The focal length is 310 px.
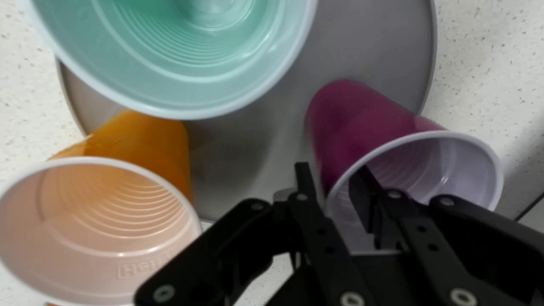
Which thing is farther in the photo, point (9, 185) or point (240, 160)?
point (240, 160)

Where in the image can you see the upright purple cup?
(359, 121)

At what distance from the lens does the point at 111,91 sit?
11.0 cm

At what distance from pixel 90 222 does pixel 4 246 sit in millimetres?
52

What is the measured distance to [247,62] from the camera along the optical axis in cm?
13.8

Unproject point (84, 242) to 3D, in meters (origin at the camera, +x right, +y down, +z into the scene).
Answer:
(-0.111, 0.055, 0.181)

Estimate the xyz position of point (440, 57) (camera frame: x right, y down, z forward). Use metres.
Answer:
(0.130, -0.072, 0.245)

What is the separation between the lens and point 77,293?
6.37 inches

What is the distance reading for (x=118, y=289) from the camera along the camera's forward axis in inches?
6.77

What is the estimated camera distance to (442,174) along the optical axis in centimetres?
18.1

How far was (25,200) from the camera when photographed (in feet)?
0.471

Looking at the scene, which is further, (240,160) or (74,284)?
(240,160)

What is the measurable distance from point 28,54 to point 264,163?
18.8cm

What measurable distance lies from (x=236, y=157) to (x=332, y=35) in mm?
124

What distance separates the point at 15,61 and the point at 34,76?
0.014 metres

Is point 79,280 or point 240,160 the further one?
point 240,160

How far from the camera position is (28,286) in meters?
0.148

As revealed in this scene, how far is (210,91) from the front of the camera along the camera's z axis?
129mm
